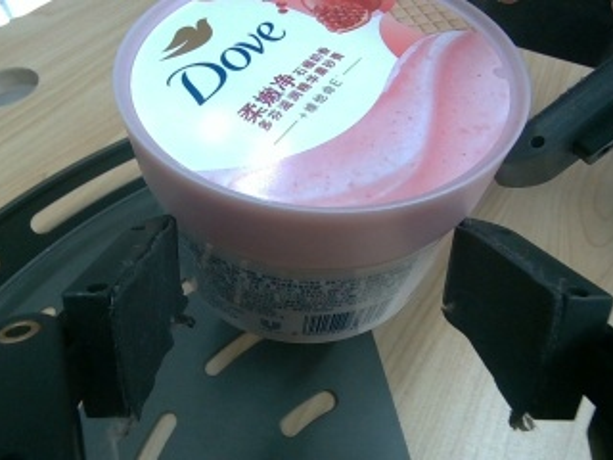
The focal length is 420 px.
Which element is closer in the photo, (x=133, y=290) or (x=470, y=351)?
(x=133, y=290)

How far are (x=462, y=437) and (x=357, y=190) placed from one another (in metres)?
0.143

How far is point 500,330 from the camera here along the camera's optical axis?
0.082m

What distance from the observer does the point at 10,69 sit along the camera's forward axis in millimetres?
308

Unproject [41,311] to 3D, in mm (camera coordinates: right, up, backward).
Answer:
(-127, -39, -189)

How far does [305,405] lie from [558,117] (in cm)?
13.4

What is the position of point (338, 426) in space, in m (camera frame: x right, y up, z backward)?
(0.012, -0.079, -0.167)

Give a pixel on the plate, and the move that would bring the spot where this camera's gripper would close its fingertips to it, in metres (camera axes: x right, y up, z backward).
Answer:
[253,411], offset (-0.023, -0.066, -0.055)

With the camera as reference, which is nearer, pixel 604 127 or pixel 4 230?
pixel 604 127

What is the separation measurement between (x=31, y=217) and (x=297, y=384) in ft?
0.484

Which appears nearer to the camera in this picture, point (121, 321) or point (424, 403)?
point (121, 321)

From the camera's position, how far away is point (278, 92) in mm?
81

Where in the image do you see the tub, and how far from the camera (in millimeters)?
(320, 144), 75 millimeters

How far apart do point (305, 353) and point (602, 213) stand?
7.21 inches

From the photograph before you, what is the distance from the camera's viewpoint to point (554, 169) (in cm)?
11.7

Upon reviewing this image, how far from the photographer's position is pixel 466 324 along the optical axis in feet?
0.304

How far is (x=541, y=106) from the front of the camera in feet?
0.964

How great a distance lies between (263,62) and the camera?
0.281 feet

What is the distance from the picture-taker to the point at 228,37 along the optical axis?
89 mm
